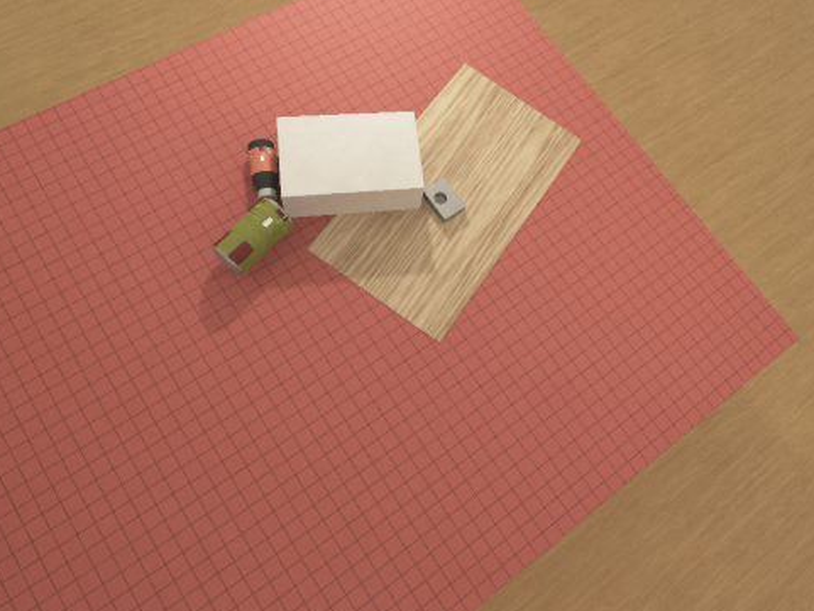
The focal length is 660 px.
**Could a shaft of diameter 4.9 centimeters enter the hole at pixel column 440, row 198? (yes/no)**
No.

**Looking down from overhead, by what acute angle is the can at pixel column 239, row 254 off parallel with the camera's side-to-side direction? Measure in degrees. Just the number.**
49

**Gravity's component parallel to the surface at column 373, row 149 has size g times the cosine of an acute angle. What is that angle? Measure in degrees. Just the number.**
90

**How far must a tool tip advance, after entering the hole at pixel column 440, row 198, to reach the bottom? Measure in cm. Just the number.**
1.6

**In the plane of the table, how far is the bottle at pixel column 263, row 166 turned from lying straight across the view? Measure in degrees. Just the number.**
79

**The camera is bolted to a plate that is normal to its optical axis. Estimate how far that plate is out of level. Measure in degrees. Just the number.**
16

